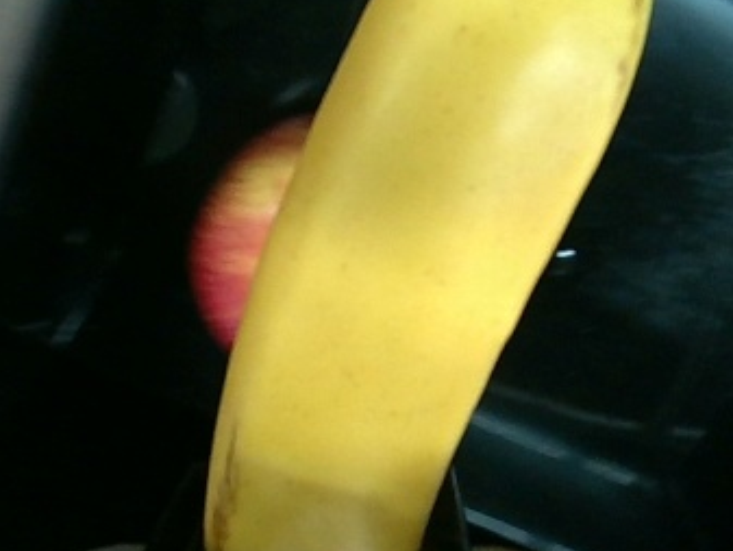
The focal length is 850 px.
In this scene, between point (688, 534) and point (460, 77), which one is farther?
point (688, 534)

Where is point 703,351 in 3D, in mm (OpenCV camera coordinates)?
(121, 27, 302)

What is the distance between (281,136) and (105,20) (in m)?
0.08

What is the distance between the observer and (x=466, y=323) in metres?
0.12

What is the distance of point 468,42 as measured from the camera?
4.04 inches

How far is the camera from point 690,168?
0.899 feet

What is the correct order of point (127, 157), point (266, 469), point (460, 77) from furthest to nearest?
point (127, 157) > point (266, 469) > point (460, 77)

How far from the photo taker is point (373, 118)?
0.356 ft

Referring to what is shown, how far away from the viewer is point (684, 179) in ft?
0.90

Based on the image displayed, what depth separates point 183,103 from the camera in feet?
0.88

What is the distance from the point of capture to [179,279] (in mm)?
295

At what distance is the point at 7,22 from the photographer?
26.0 centimetres

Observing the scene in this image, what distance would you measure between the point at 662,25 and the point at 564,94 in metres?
0.17

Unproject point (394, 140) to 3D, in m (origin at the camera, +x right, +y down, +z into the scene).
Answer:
(0.004, -0.017, 0.108)

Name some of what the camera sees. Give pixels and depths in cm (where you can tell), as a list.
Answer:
- banana (431, 238): 11.1 cm
- apple (238, 262)

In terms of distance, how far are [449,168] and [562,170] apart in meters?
0.01

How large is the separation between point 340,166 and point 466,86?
2.0cm

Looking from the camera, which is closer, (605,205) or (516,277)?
(516,277)
